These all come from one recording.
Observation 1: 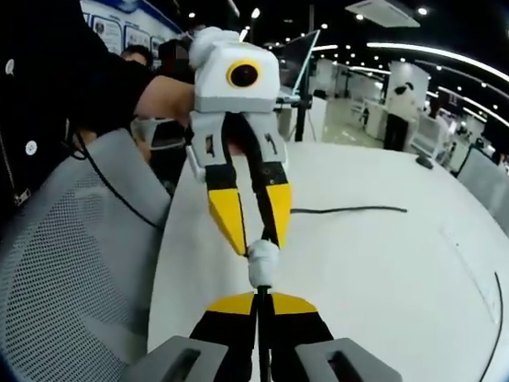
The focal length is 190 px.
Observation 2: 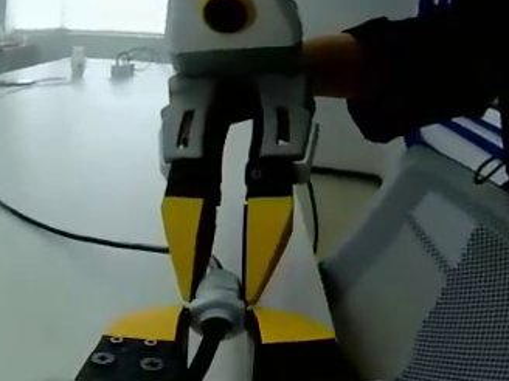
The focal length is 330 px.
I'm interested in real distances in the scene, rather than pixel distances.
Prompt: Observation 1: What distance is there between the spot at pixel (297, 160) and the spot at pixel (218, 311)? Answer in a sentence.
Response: The distance of the spot at pixel (297, 160) from the spot at pixel (218, 311) is about 0.471 m.

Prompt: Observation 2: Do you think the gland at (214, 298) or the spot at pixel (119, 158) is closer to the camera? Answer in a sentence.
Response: Comparing the gland at (214, 298) with the spot at pixel (119, 158), the nearer to the camera is the gland at (214, 298).

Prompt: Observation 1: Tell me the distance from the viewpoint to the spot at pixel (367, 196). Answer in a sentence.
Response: In camera coordinates, the spot at pixel (367, 196) has a depth of 0.383 m.

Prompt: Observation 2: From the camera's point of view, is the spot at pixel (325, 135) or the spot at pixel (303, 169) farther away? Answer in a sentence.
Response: Between the spot at pixel (303, 169) and the spot at pixel (325, 135), the object deeper in the scene is the spot at pixel (325, 135).

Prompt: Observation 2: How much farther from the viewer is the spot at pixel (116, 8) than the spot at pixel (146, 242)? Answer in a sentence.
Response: Relative to the spot at pixel (146, 242), the spot at pixel (116, 8) is further back by 1.660 m.

